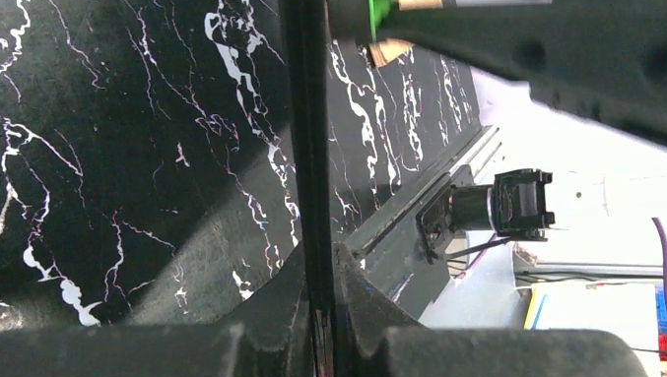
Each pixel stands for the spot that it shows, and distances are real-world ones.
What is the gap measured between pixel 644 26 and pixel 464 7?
4.9 centimetres

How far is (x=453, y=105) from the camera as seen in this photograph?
0.660 meters

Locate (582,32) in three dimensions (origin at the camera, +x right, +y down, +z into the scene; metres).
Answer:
(0.055, -0.034, 0.094)

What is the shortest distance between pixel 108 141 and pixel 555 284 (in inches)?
35.25

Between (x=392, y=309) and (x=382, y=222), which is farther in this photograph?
(x=382, y=222)

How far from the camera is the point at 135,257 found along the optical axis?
0.790ft

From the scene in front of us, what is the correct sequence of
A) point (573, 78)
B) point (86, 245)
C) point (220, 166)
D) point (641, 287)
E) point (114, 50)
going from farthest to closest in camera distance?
point (641, 287), point (220, 166), point (114, 50), point (86, 245), point (573, 78)

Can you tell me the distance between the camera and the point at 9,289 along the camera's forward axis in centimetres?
19.2

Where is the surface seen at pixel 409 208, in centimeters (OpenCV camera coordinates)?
(9.2, 2.4, 51.8)

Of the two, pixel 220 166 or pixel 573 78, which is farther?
pixel 220 166

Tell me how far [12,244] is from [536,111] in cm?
78.8

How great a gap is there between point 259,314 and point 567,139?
2.665ft

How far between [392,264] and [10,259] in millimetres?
358

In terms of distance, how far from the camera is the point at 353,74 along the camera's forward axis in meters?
0.438

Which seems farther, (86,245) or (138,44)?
(138,44)

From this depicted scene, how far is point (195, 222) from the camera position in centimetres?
27.5

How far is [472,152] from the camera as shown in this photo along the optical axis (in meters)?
0.706

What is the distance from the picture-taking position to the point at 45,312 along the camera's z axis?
0.203 metres

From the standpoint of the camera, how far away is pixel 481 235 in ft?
2.130

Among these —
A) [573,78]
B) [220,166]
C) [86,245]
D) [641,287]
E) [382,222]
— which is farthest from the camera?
[641,287]

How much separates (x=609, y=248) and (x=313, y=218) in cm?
89.7

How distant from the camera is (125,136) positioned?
243 millimetres

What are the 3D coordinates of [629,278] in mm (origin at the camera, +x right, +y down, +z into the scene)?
(551, 167, 785)
